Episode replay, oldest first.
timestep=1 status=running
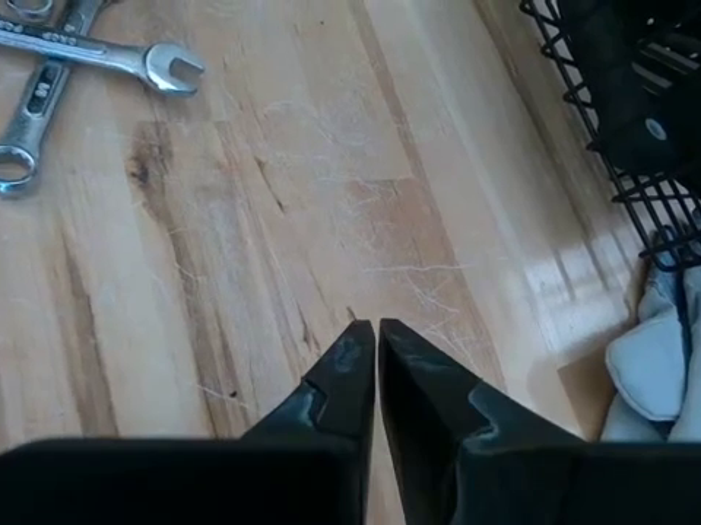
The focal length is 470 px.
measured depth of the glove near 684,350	26.4 centimeters.
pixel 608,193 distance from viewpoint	32.2 centimeters.
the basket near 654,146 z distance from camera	22.8 centimeters.
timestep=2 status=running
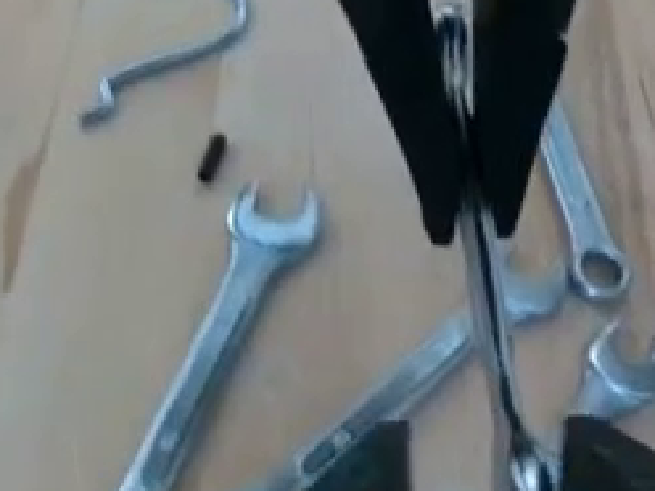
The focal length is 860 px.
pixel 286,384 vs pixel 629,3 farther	Pixel 629,3.
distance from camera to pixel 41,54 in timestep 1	15.7 centimeters.
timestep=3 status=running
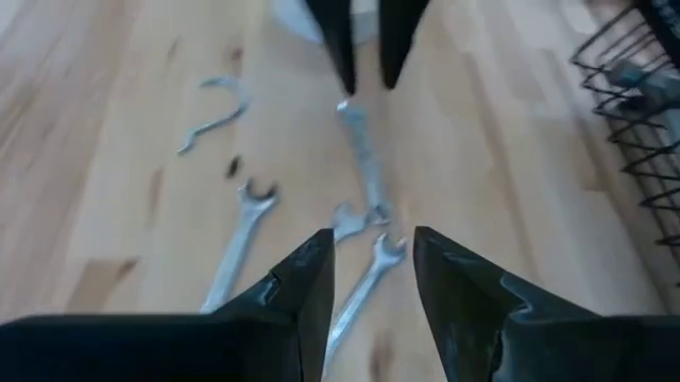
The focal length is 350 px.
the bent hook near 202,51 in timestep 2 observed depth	26.5 centimeters.
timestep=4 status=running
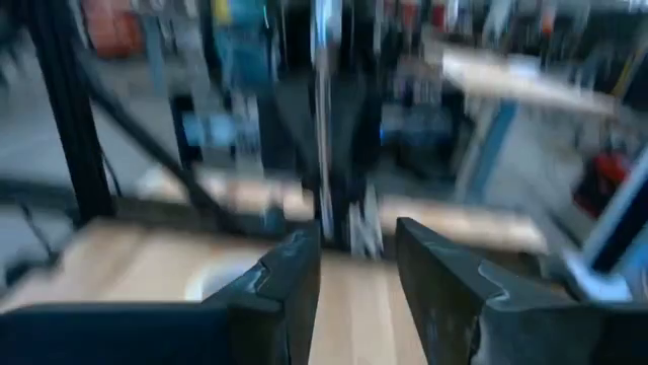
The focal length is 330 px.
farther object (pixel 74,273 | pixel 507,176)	Pixel 507,176.
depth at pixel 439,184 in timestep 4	225.1 centimeters.
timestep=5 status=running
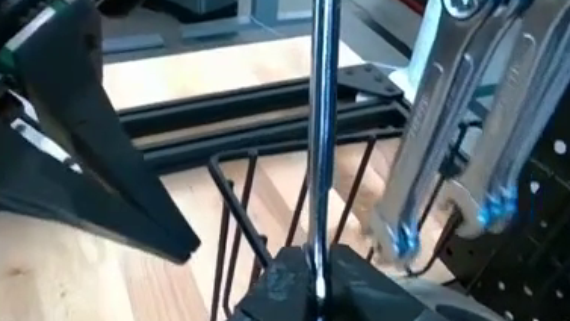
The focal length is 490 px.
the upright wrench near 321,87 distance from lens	9.4 centimeters.
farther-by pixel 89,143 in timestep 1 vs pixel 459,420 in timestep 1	9.4 centimeters.
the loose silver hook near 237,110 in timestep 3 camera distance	26.5 centimeters.
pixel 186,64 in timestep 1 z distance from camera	18.4 centimeters.
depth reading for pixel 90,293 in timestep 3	19.0 centimeters.
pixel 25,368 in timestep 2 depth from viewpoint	20.4 centimeters.
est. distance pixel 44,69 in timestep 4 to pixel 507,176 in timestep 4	277.1 centimeters.
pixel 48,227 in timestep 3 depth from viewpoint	20.0 centimeters.
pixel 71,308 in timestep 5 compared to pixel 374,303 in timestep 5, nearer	Pixel 374,303 in timestep 5.
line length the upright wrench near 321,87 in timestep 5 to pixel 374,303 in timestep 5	4.1 centimeters.
